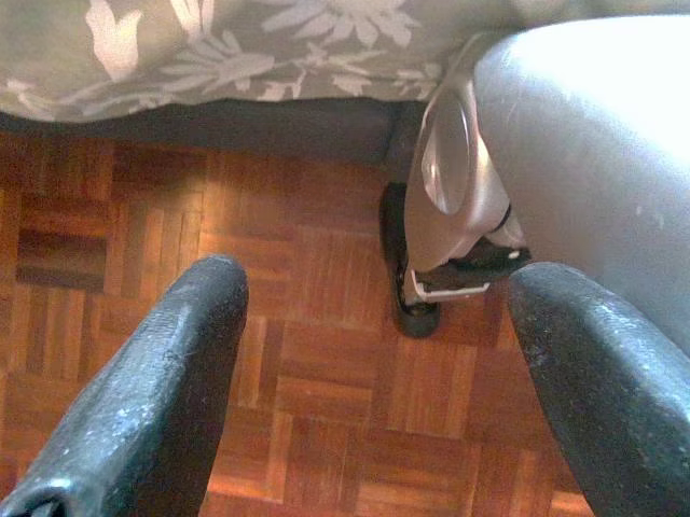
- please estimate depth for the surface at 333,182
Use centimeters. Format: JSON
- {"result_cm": 62}
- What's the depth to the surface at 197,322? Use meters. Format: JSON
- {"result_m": 0.07}
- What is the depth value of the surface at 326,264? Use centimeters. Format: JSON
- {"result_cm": 63}
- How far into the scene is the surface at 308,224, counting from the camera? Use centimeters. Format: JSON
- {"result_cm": 63}
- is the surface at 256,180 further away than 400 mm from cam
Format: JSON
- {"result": true}
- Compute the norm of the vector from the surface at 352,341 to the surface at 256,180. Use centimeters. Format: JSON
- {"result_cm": 27}
